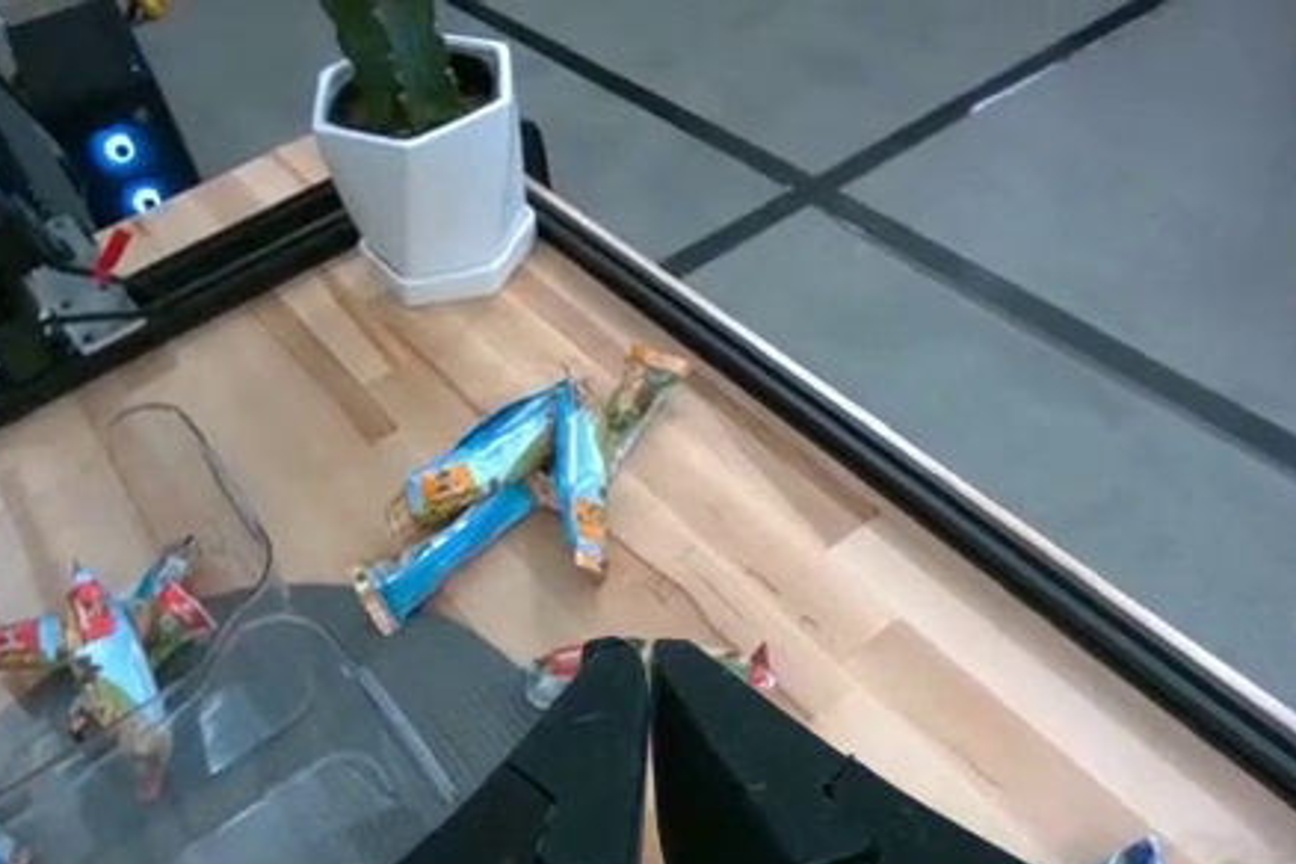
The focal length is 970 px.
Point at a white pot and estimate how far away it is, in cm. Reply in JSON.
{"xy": [430, 187], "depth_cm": 62.1}
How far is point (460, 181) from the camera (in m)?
0.627
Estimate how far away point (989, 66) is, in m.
2.384
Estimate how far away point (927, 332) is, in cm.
182.5
